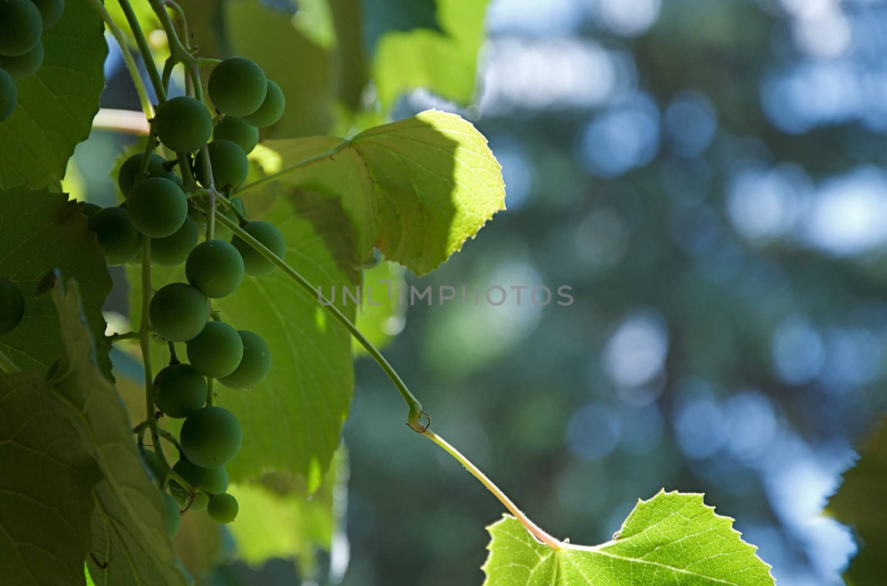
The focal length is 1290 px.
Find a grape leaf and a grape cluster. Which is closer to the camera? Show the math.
Grape leaf: at (294, 345), depth ≈ 32.0 cm
Grape cluster: at (204, 270), depth ≈ 23.4 cm
Depths: 23.4 < 32.0
Closer: grape cluster
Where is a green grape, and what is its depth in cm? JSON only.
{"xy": [211, 437], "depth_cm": 23.2}
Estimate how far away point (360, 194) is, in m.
0.324
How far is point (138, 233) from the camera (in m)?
0.237
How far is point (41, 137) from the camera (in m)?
0.266
